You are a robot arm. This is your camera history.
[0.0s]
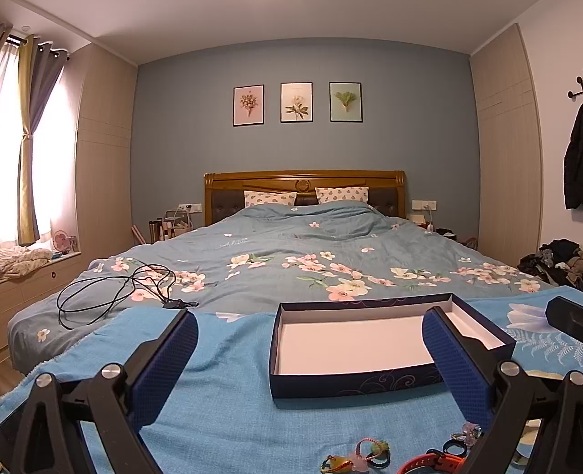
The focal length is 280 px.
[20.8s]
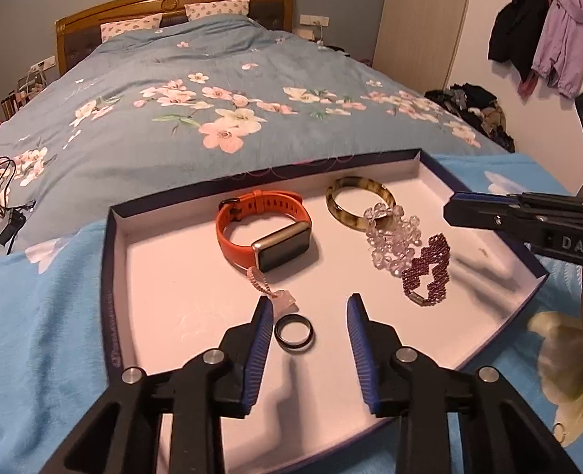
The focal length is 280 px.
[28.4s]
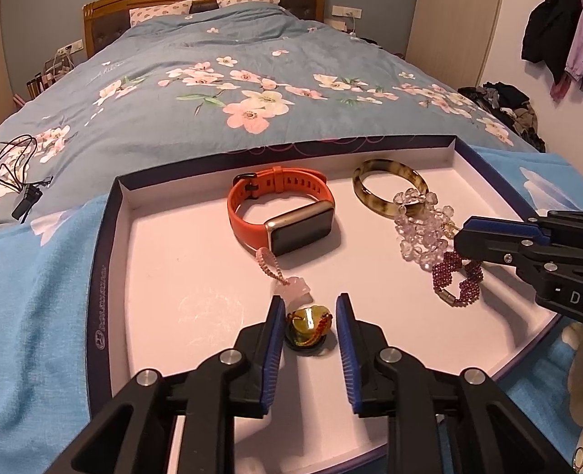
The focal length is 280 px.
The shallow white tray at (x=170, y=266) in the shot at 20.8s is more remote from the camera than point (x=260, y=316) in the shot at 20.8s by 0.2 feet.
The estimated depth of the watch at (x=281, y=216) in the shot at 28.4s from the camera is 0.5 feet.
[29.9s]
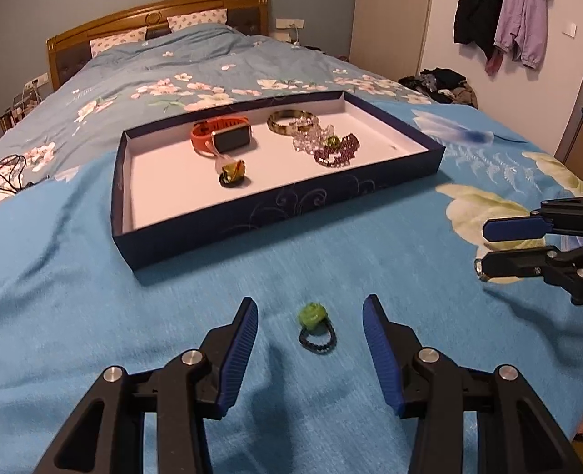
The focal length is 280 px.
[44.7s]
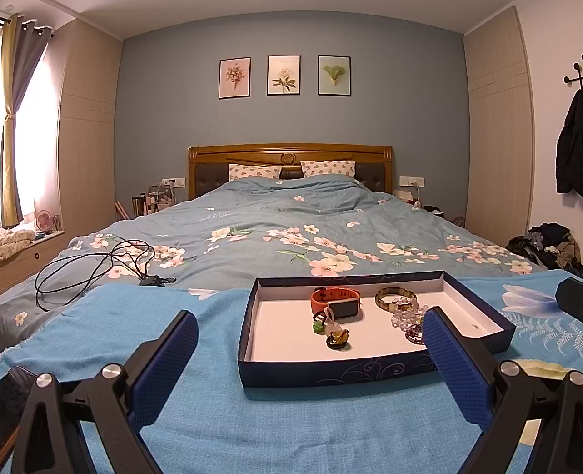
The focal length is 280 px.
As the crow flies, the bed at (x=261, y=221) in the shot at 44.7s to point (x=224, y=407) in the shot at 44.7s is 2.8 feet.
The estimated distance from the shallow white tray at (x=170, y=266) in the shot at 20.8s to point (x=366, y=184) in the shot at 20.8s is 0.6 feet.
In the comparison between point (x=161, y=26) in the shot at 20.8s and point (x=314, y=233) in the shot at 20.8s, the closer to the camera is point (x=314, y=233) in the shot at 20.8s.
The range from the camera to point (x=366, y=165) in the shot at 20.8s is 0.8 feet.
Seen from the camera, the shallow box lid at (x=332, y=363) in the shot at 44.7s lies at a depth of 0.7 feet.
